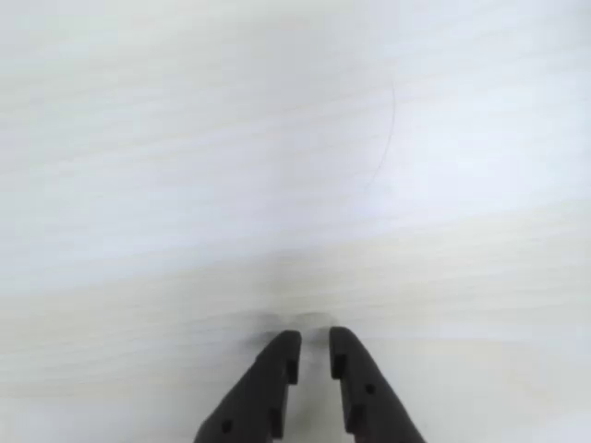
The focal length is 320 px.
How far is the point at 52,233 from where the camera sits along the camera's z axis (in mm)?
134

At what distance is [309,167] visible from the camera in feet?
0.398

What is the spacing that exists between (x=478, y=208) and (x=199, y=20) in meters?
0.128

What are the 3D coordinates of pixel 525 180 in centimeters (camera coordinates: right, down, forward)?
(9.0, -2.2, 11.2)

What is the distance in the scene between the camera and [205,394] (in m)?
0.125

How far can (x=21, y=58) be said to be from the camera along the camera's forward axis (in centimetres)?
13.7

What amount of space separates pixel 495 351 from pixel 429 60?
0.351 ft

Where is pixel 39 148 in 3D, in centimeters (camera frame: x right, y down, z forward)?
(-9.7, -4.0, 13.5)

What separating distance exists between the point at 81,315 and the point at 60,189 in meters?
0.053

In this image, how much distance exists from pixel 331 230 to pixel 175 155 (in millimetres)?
68

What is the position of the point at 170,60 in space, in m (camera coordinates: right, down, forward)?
(-0.040, -0.073, 0.129)

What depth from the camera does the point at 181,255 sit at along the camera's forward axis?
12.7cm

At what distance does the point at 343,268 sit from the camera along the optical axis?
0.119 meters

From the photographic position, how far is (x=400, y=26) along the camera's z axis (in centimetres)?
11.9

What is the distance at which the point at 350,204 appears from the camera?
119 mm

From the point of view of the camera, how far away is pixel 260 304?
4.86 inches

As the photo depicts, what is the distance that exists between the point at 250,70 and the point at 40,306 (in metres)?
0.129

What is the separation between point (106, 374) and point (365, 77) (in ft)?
0.504
